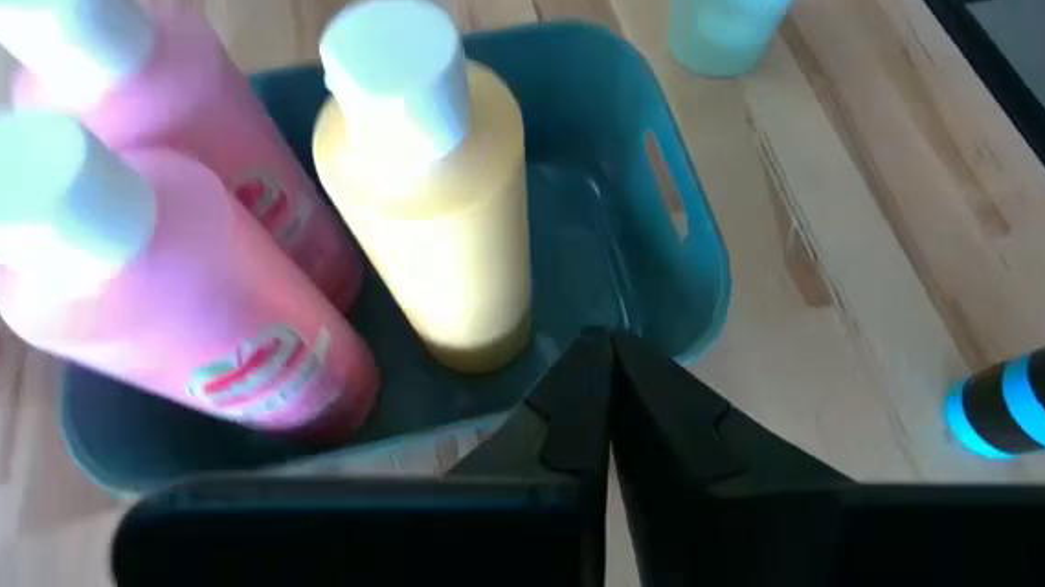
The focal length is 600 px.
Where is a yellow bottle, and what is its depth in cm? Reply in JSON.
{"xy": [417, 129], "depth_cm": 11.7}
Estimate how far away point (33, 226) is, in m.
0.099
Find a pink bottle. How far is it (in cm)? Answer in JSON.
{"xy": [149, 287], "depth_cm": 11.9}
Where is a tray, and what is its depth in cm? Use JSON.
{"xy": [630, 268], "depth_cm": 26.6}
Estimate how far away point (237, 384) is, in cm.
15.4
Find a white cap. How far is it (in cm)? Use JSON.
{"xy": [56, 8], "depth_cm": 12.0}
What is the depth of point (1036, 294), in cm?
27.0
